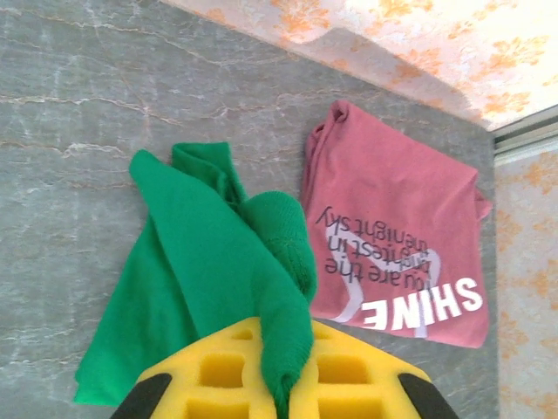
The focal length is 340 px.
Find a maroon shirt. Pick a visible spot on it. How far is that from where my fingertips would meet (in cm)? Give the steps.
Where the fingertips would meet: at (283, 334), depth ≈ 9.3 cm
Maroon shirt: at (392, 236), depth ≈ 33.3 cm
Forward = object depth − fingertip depth = 33.3 − 9.3 = 24.0 cm
Right of the fingertips ≈ 10.7 cm
Down from the fingertips ≈ -0.6 cm
Distance = √(forward² + right² + down²) = √(24.0² + 10.7² + (-0.6)²) = 26.3 cm
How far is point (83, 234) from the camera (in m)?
0.252
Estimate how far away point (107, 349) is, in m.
0.233
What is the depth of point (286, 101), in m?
0.340
